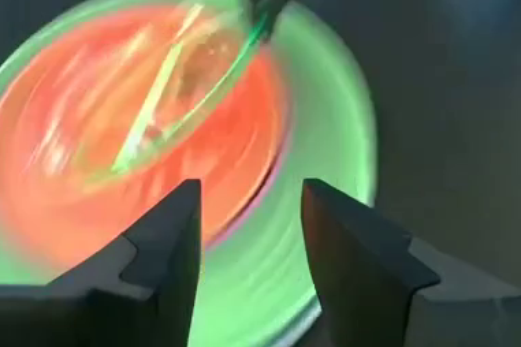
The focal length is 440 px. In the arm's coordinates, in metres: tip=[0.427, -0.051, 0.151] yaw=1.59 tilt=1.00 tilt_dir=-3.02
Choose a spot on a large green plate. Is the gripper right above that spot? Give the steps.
Large green plate: at (255, 294)
Spot straight below the gripper: (276, 319)
Offset right in the picture ≈ -0.011 m
Offset up in the picture ≈ 0.015 m
Picture right, in the arm's axes = (cos(yaw), sin(yaw)) = (cos(1.59), sin(1.59)) = (-0.019, 1.000)
Picture up, in the arm's axes = (-sin(yaw), cos(yaw)) = (-1.000, -0.019)
Move = offset right × picture right + offset up × picture up = -0.011 × (-0.019, 1.000) + 0.015 × (-1.000, -0.019) = (-0.015, -0.011) m
New position = tip + move = (0.427, -0.051) + (-0.015, -0.011) = (0.412, -0.062) m
Length of the move = √((-0.015)² + (-0.011)²) = 0.019 m
Lined up (within 0.02 m)? 0.019 < 0.02, so yes
